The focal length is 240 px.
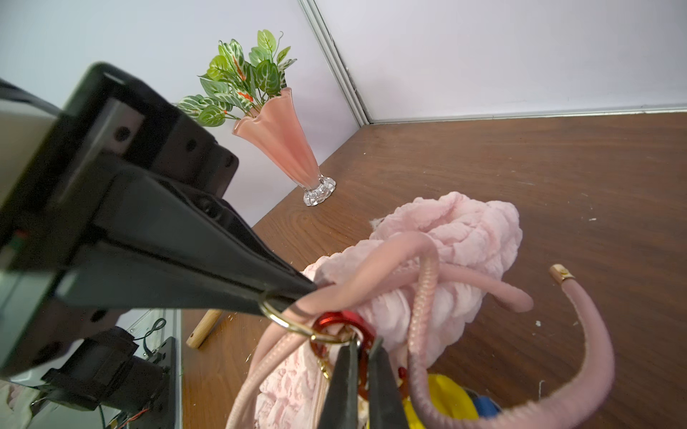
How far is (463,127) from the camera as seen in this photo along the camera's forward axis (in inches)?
21.81

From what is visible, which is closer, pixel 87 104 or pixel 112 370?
pixel 87 104

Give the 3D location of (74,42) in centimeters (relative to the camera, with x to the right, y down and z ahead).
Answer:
(-59.0, -34.4, 51.2)

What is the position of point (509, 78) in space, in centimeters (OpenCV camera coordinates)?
(29.3, -23.5, 44.3)

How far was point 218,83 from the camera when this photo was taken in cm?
51.3

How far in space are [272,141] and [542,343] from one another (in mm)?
548

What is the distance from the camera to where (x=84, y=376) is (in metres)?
0.339

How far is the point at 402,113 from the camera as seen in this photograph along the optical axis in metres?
0.724

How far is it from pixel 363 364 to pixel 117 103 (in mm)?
133

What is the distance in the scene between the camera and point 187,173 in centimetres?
12.8

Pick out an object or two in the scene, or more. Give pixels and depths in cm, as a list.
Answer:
- glossy red clip [336,319]: 10.1 cm

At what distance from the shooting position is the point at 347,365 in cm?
8.0

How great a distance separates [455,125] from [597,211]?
1.194ft

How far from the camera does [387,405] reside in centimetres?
6.5

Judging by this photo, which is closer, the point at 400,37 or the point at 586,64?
the point at 586,64

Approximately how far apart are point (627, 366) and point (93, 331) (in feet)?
1.094

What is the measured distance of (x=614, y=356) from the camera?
18.8 centimetres

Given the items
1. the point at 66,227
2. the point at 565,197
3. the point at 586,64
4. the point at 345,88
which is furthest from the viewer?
the point at 345,88
